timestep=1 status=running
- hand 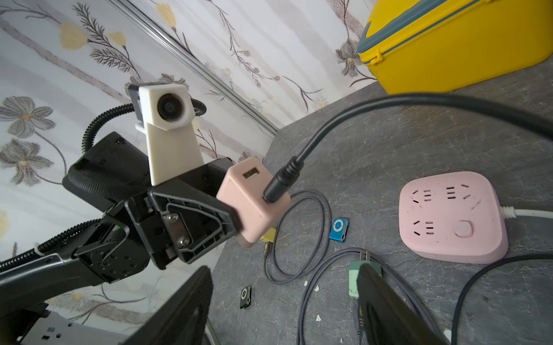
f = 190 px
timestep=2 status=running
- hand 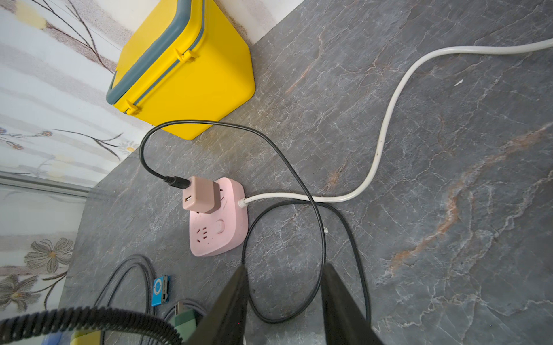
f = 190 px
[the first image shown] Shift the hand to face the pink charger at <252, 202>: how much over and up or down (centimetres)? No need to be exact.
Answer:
2 centimetres to the left and 2 centimetres up
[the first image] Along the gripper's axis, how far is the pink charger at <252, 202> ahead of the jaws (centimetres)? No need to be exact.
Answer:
3 centimetres
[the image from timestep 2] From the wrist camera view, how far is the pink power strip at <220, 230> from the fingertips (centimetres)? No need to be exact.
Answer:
19 centimetres
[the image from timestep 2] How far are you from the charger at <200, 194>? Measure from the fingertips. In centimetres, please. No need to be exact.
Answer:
20 centimetres
